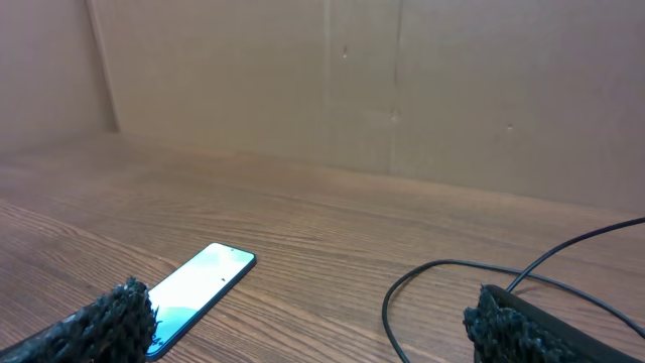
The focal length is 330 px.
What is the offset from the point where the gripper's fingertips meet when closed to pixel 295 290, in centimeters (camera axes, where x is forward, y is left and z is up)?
(26.9, 2.6, -8.9)

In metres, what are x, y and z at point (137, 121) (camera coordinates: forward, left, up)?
(0.925, 0.518, 0.165)

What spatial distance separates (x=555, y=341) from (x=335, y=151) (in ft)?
2.04

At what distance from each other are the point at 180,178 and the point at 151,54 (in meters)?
0.38

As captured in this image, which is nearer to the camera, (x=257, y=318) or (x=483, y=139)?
(x=257, y=318)

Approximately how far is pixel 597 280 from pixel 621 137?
0.24m

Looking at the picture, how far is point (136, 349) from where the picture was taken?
0.09m

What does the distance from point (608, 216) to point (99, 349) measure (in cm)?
63.9

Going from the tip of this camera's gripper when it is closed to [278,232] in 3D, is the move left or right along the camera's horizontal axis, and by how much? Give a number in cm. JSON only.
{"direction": "left", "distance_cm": 5.8}

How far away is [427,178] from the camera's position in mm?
615

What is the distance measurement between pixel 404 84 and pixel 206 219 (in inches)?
16.02

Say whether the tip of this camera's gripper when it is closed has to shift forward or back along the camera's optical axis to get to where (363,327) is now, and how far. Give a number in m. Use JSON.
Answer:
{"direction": "forward", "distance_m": 0.222}

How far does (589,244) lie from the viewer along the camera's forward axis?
42.5 centimetres

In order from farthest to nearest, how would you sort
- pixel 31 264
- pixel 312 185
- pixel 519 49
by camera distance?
pixel 312 185, pixel 519 49, pixel 31 264

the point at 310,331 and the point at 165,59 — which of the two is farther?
the point at 165,59

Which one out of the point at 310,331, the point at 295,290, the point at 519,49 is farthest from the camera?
the point at 519,49

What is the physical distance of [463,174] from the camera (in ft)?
1.92

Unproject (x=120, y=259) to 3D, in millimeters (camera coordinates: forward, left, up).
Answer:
(422, 259, -104)

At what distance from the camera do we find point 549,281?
0.36 meters

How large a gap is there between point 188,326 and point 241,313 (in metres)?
0.05

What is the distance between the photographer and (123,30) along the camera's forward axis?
83.4cm

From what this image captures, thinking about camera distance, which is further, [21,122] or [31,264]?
[21,122]

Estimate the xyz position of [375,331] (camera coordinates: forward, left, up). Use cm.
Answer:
(31.2, -5.4, -14.5)

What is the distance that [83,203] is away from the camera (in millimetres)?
568

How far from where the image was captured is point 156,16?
771 mm

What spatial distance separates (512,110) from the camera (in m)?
0.52

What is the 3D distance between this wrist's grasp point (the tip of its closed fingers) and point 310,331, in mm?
245
